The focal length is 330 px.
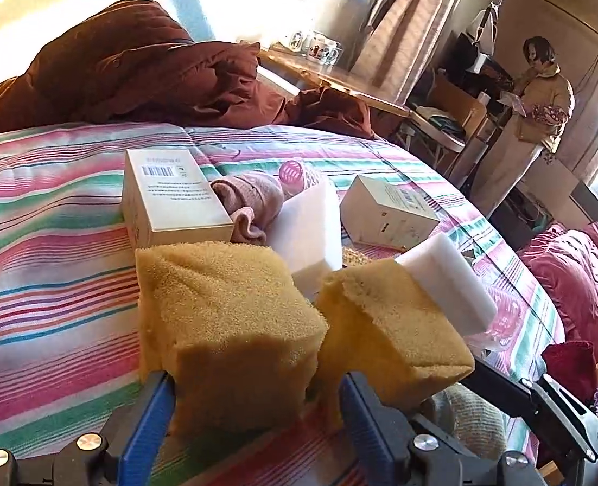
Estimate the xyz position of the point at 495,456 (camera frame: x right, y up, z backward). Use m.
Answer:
(0.132, -0.128, -0.153)

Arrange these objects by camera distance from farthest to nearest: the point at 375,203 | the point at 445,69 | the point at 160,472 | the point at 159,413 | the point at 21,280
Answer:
the point at 445,69 > the point at 375,203 > the point at 21,280 > the point at 160,472 > the point at 159,413

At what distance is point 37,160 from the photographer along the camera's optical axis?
234 millimetres

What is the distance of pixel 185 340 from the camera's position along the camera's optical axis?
102 millimetres

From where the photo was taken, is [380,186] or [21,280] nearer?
[21,280]

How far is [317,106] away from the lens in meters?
0.603

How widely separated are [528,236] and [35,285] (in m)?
2.726

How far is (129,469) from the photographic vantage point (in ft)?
0.193

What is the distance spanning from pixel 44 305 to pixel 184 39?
360 mm

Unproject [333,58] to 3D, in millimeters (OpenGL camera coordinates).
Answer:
(172, 816, -1307)

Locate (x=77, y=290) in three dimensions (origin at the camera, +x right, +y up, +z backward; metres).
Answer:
(-0.132, -0.025, -0.166)

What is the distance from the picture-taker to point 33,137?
260mm

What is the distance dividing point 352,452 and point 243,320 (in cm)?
11.4

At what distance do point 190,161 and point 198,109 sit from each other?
0.182 m

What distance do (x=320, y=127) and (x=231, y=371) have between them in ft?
1.803

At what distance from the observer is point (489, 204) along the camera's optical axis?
228.3 centimetres

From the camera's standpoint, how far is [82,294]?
166 mm

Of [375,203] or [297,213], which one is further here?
[375,203]

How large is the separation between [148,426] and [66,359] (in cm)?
9.6

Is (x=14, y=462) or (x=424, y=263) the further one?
(x=424, y=263)

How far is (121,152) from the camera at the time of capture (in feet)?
0.943

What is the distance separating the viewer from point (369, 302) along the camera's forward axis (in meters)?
0.150

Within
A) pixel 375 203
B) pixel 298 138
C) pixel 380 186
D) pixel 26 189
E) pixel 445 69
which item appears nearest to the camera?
pixel 26 189
